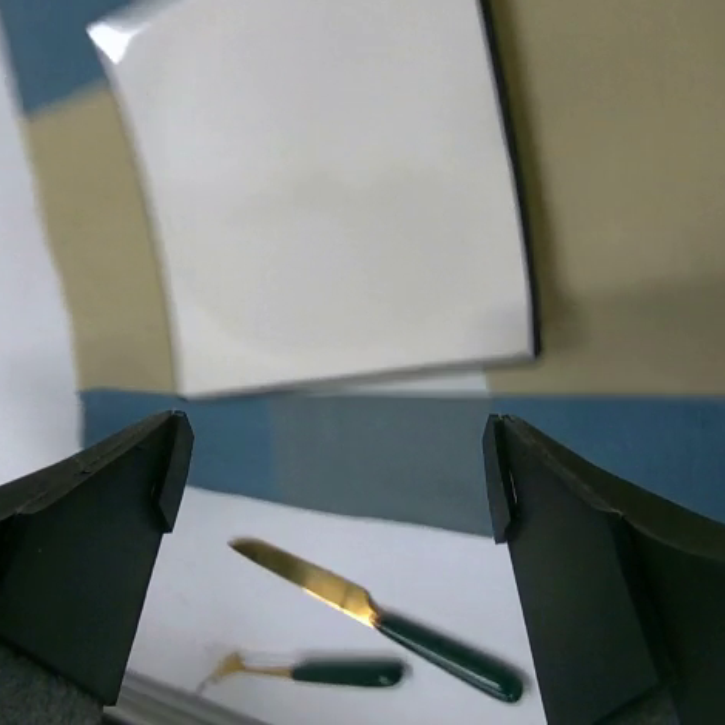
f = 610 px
(1) distance gripper fingertips→the knife at column 475, row 667? Measure in millimeters. Roughly is fine. Return JSON.
Solution: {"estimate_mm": 217}
